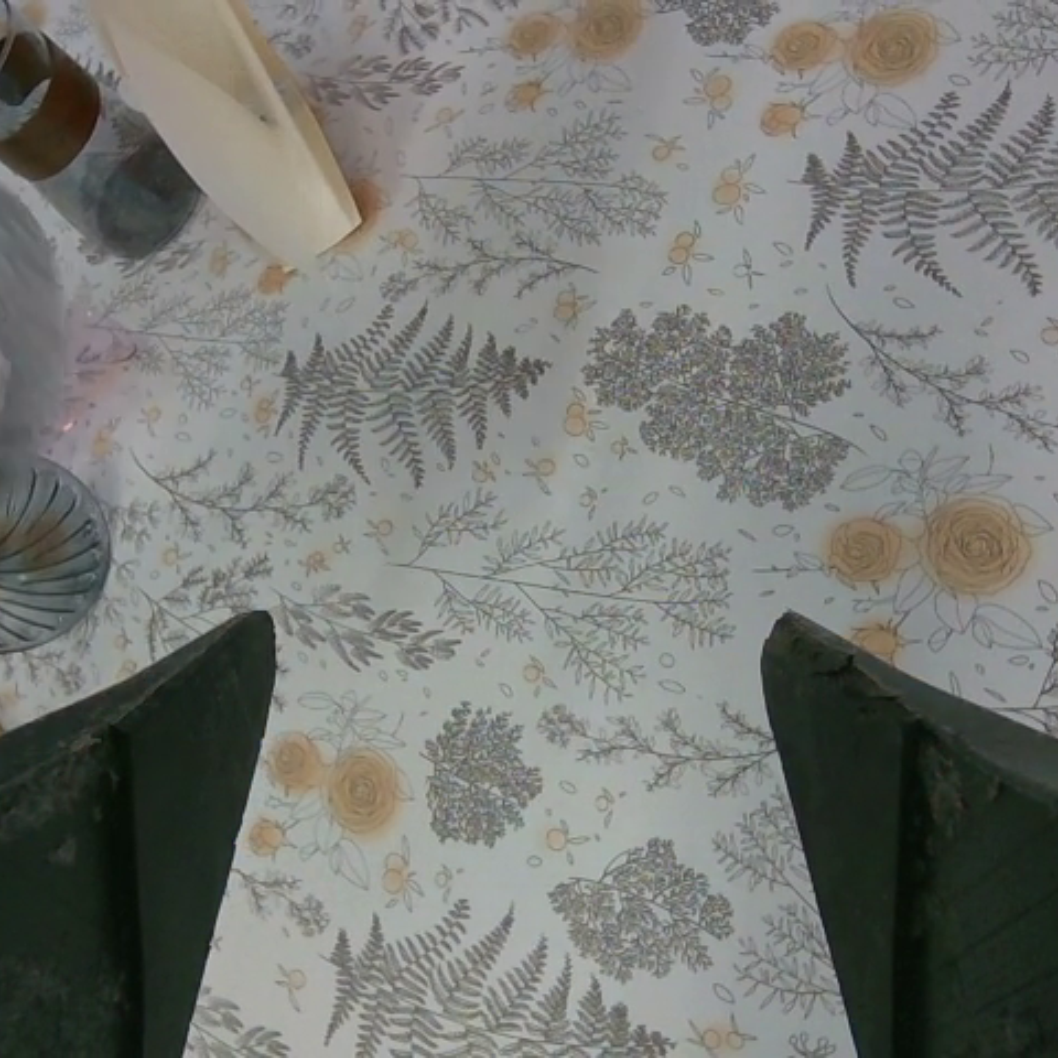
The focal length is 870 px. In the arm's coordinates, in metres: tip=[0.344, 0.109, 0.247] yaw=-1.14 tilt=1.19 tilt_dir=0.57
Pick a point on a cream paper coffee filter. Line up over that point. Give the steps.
Cream paper coffee filter: pixel (195, 60)
Spot straight below the gripper: (705, 718)
Offset right in the image ≈ -0.207 m
Offset up in the image ≈ 0.310 m
Image right, in the arm's axes = (cos(yaw), sin(yaw)) = (cos(-1.14), sin(-1.14)) = (0.418, -0.909)
Image up, in the arm's axes = (-sin(yaw), cos(yaw)) = (0.909, 0.418)
Move = offset right × image right + offset up × image up = -0.207 × (0.418, -0.909) + 0.310 × (0.909, 0.418) = (0.195, 0.318) m
New position = tip + move = (0.344, 0.109) + (0.195, 0.318) = (0.539, 0.427) m
Length of the move = √(0.195² + 0.318²) = 0.373 m
Lined up already (within 0.02 m)? 0.373 ≥ 0.02, so no
